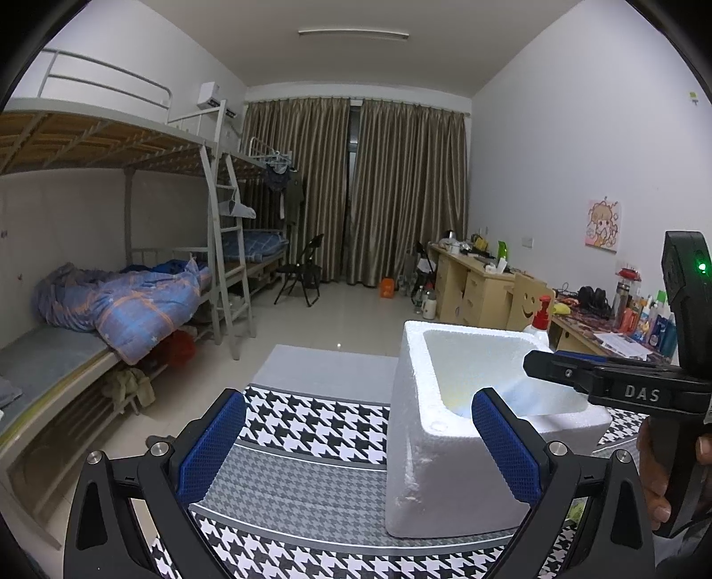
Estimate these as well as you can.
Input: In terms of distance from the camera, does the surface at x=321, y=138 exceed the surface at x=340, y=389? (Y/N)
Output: Y.
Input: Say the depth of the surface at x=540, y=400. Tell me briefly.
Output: From the lens, the surface at x=540, y=400 is about 0.24 meters away.
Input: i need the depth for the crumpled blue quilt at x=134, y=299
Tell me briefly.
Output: The depth of the crumpled blue quilt at x=134, y=299 is 0.93 meters.
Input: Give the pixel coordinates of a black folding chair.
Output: x=305, y=272
